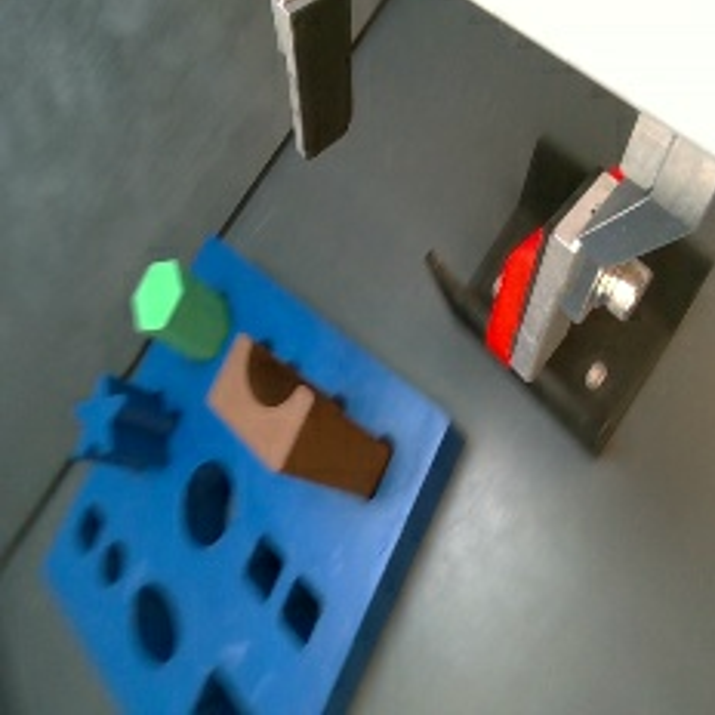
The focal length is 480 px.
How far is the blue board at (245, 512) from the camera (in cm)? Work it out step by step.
Physical span ≈ 18.3 cm
Edges: (156, 468), (396, 586)
Apparent span = √((396 - 156)² + (586 - 468)²) = 267 px
Depth = focal length · physical span / apparent span = 480 · 18.3 / 267 = 32.9 cm
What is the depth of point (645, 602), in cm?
26.9
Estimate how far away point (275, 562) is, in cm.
33.6
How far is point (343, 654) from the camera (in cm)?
26.9
